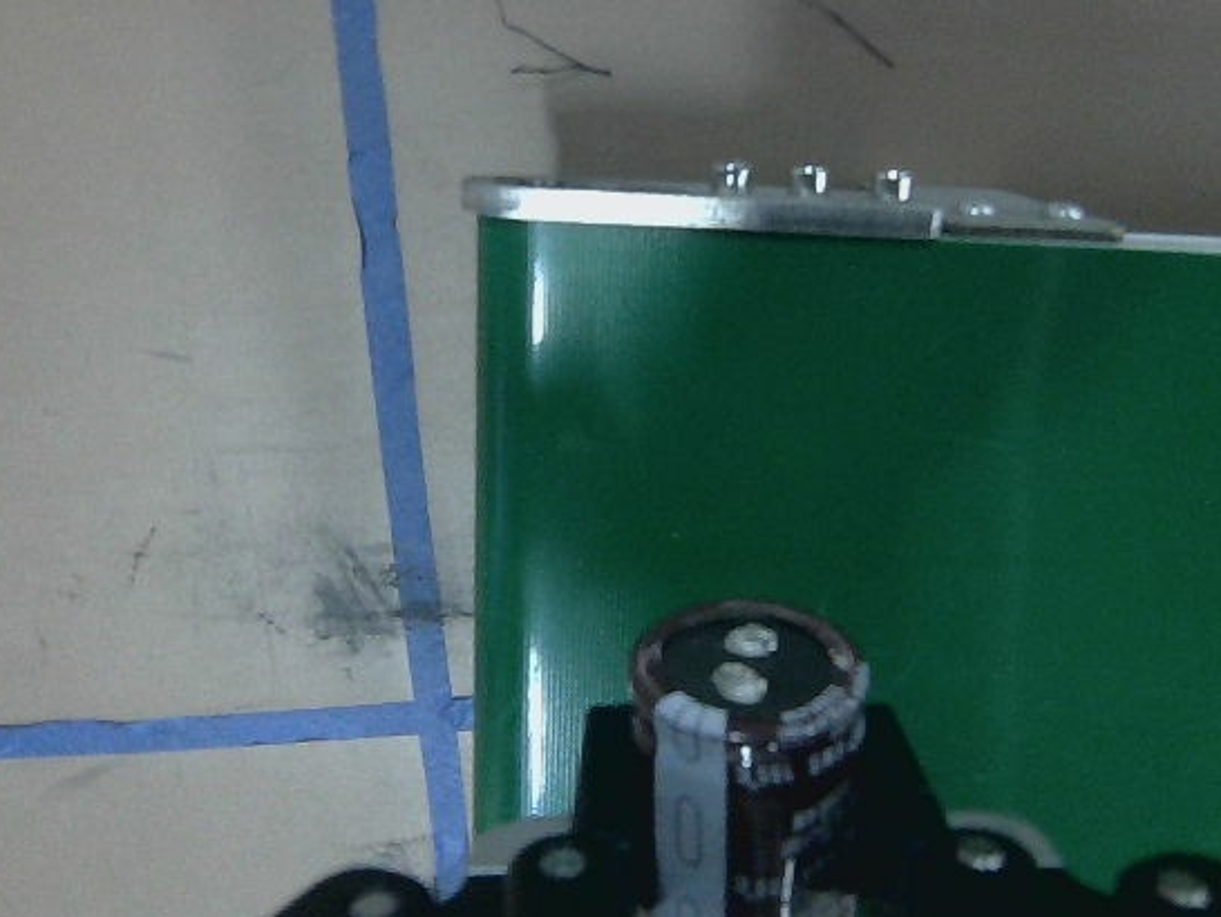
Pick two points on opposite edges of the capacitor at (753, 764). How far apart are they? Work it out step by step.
Real size ≈ 2.5 cm
Edge pixels: (654, 764), (850, 764)
Size in pixels = 850 - 654 = 196 px
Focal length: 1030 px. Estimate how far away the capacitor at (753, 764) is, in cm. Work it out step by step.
Depth = focal length × real size / size in pixels = 1030 × 2.5 / 196 = 13.1 cm
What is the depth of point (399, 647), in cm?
27.3
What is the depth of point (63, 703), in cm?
27.6
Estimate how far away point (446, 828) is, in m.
0.288
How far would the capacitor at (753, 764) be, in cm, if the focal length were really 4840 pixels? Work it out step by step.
Depth = focal length × real size / size in pixels = 4840 × 2.5 / 196 = 61.7 cm
